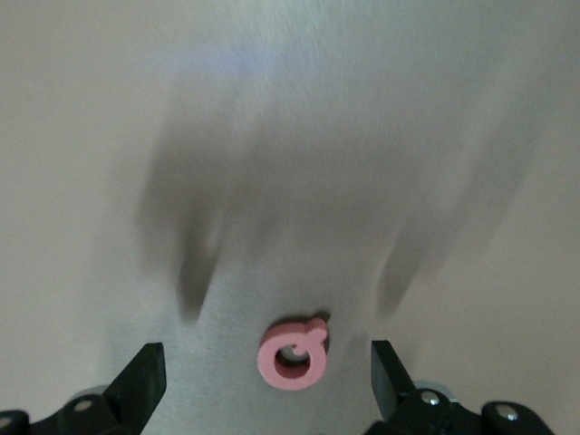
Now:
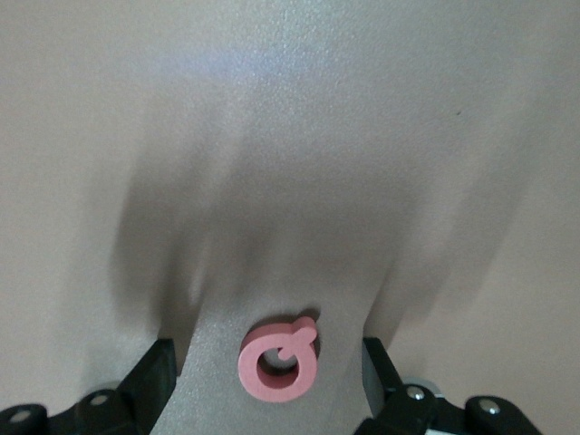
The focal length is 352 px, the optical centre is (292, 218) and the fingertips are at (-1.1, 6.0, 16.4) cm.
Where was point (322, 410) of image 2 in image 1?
[328, 397]
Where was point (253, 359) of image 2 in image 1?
[271, 353]
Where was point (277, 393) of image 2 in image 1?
[291, 383]
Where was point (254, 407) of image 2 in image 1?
[269, 393]
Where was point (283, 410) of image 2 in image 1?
[294, 397]
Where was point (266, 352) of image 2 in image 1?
[283, 348]
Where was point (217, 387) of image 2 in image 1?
[237, 375]
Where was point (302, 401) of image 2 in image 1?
[312, 390]
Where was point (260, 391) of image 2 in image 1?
[276, 380]
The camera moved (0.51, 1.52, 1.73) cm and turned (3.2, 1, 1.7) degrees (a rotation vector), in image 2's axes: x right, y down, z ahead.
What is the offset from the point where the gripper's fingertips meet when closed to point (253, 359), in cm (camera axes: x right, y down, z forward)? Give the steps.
Same point in image 1: (271, 353)
Lens distortion: small
Corrected for the turn = (271, 353) rotated by (-3.2, -1, -1.7) degrees = (269, 377)
Disparity in y = 377 - 359 = 18 px
Pixels from centre = 377 - 218 = 159 px
Depth = (focal length · move down - pixels from centre · move ahead) / disparity = (352 · 1.52 - 159 · 1.73) / 18 = (535.04 - 275.07) / 18 = 259.97 / 18 = 14.4 cm
Right of the camera = (x - centre x) · depth / focal length = (253 - 292) · 14.4 / 352 = -1.6 cm
Down from the camera = (y - centre y) · depth / focal length = (359 - 218) · 14.4 / 352 = 5.8 cm
Offset = (right, down, depth) - fingertips = (-1.6, 5.8, 14.4) - (-1.1, 6.0, 16.4) = (-0.5, -0.2, -2.0) cm
Between the fingers? yes
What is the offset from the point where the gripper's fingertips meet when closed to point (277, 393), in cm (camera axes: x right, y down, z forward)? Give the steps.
Same point in image 1: (291, 383)
Lens distortion: small
Corrected for the turn = (291, 383) rotated by (-3.2, -1, -1.7) degrees = (290, 408)
Disparity in y = 408 - 393 = 15 px
Pixels from centre = 408 - 218 = 190 px
Depth = (focal length · move down - pixels from centre · move ahead) / disparity = (352 · 1.52 - 190 · 1.73) / 15 = (535.04 - 328.7) / 15 = 206.34 / 15 = 13.8 cm
Right of the camera = (x - centre x) · depth / focal length = (277 - 292) · 13.8 / 352 = -0.6 cm
Down from the camera = (y - centre y) · depth / focal length = (393 - 218) · 13.8 / 352 = 6.9 cm
Offset = (right, down, depth) - fingertips = (-0.6, 6.9, 13.8) - (-1.1, 6.0, 16.4) = (0.5, 0.9, -2.6) cm
Between the fingers? maybe
